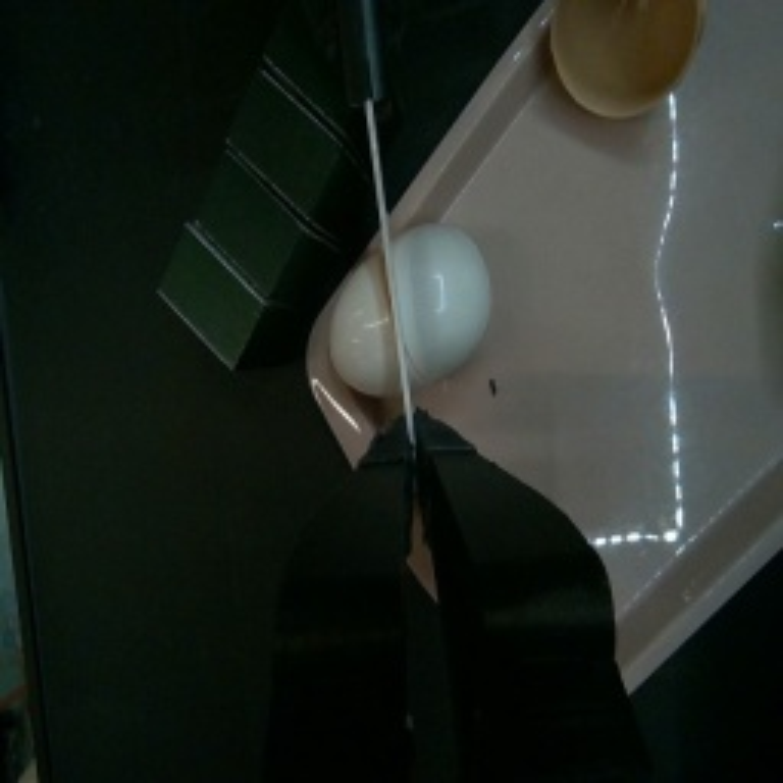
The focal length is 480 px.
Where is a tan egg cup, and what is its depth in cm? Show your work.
Pixel: (628, 47)
Edges: (555, 59), (689, 59)
Span in the image = 689 - 555 = 134 px
Actual span ≈ 4.1 cm
Depth = focal length * actual span / span in the image = 480 * 4.1 / 134 = 14.7 cm
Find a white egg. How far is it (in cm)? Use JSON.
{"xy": [445, 304], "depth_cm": 15.8}
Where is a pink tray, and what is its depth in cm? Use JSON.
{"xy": [656, 292], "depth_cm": 17.4}
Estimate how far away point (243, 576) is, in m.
0.212
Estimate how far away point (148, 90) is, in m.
0.219
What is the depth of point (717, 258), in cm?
17.0
